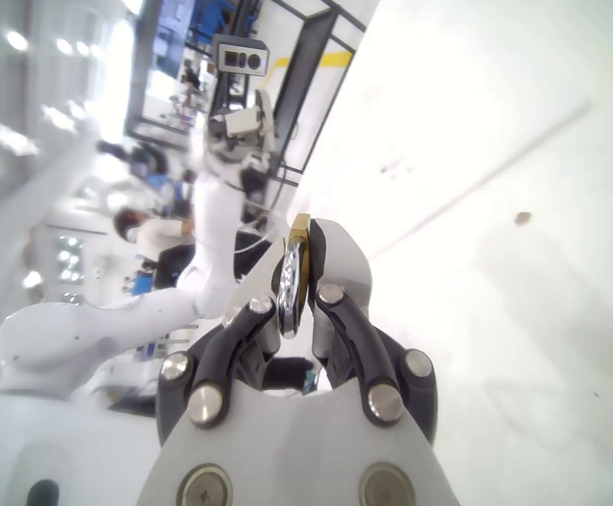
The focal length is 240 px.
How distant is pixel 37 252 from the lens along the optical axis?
3865mm

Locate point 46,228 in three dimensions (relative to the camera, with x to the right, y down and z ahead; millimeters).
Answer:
(-4702, -432, 3900)

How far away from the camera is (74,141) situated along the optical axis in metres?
3.69

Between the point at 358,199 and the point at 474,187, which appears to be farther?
the point at 358,199

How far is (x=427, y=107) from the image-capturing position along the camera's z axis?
0.30 metres

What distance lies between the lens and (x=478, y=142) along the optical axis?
0.25 m

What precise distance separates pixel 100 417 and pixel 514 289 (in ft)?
1.44

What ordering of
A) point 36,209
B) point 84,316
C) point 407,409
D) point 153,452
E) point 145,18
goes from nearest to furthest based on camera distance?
point 407,409
point 153,452
point 84,316
point 145,18
point 36,209

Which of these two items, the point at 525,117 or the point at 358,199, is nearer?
the point at 525,117

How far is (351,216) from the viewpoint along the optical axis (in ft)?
1.33

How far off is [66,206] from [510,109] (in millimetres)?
5918

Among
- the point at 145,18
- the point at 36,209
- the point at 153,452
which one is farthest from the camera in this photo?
the point at 36,209

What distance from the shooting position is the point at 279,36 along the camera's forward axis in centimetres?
264.6

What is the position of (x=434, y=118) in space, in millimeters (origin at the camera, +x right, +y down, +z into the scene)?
(163, -171, 292)

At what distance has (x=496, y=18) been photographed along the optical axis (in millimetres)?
232

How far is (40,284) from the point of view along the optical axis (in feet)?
12.71

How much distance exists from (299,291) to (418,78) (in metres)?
0.38

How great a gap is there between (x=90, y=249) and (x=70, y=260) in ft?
1.49

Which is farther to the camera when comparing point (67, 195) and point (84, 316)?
point (67, 195)

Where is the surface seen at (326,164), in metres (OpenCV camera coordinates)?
(0.038, -0.183, 0.485)

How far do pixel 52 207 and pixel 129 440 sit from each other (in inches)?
227.84

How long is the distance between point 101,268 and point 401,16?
5.57 metres

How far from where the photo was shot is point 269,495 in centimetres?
4.6
